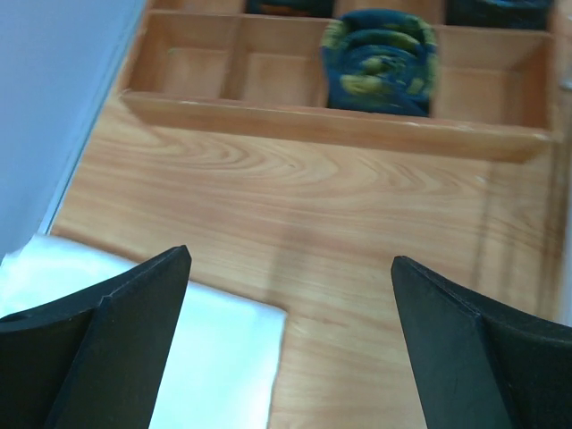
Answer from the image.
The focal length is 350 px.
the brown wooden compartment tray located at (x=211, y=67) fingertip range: 10.4 in
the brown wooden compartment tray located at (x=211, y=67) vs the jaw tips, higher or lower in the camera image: higher
